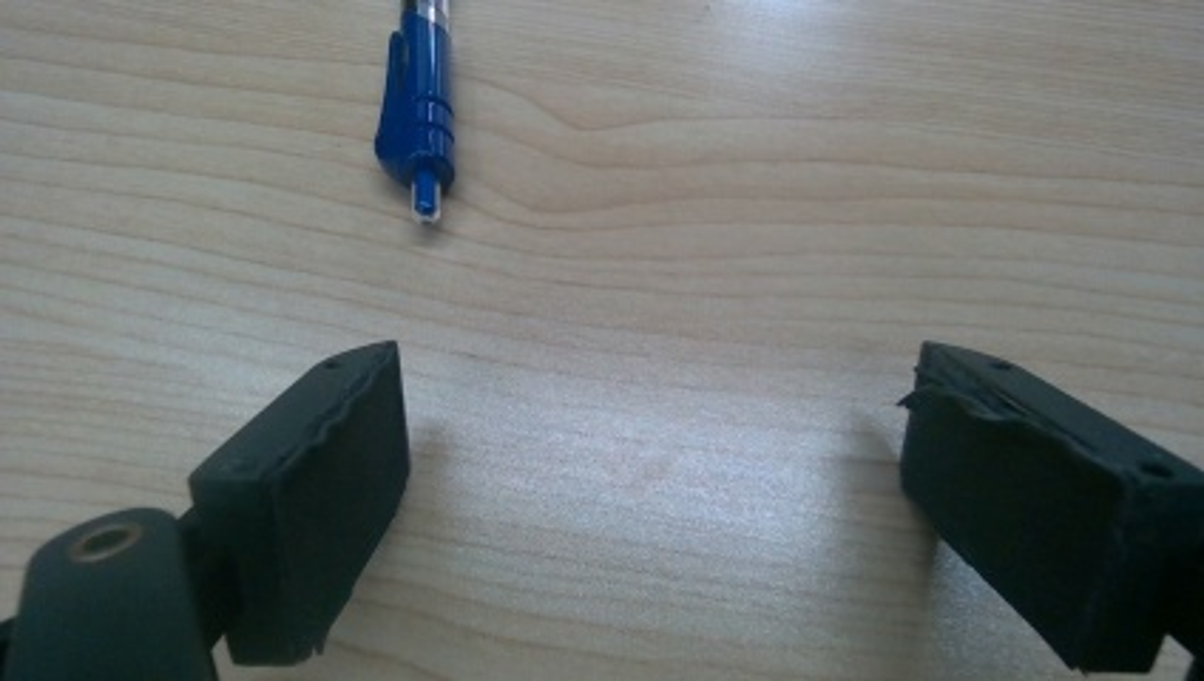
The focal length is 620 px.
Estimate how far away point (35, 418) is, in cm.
10.9
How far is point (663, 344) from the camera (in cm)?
11.5
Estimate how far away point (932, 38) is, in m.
0.153
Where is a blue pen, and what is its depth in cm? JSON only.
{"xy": [416, 140], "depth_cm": 12.5}
